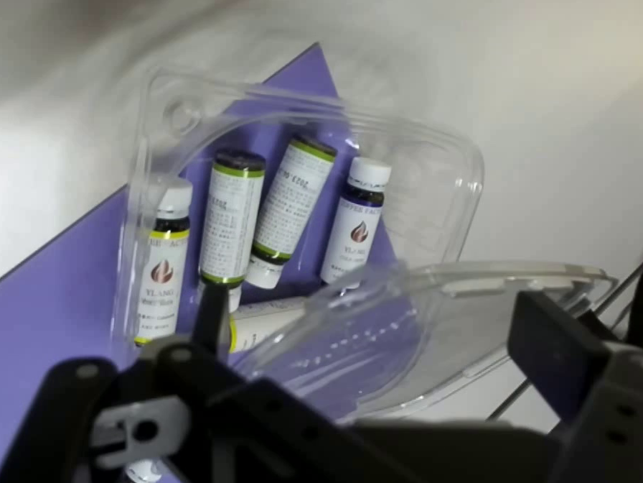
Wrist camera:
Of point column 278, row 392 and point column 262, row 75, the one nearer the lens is point column 278, row 392.
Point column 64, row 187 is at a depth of 21.2 cm.
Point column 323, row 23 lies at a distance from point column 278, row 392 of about 21.1 cm.
